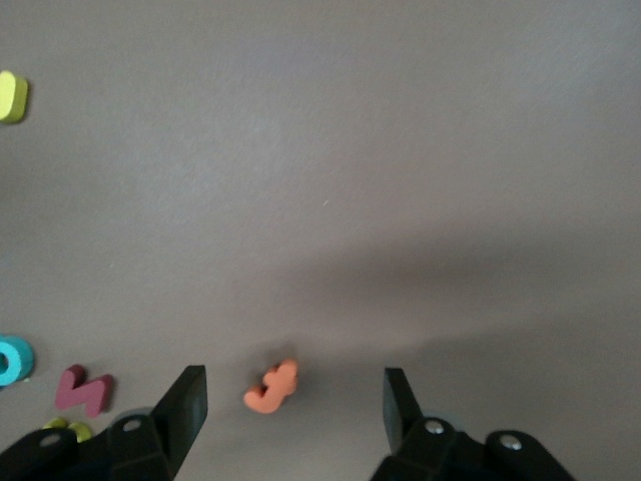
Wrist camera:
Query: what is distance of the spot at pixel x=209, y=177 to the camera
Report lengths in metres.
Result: The depth is 0.200 metres.
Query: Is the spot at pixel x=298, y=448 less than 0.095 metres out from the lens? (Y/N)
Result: N
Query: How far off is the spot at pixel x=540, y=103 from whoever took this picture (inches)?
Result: The spot at pixel x=540, y=103 sits about 7.6 inches away.
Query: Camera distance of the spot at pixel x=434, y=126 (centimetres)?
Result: The spot at pixel x=434, y=126 sits about 19.5 centimetres away.
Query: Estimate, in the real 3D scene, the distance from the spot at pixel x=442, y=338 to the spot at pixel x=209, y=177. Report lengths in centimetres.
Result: About 14.7 centimetres apart.
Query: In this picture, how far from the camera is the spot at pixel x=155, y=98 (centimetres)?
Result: About 19.8 centimetres from the camera.
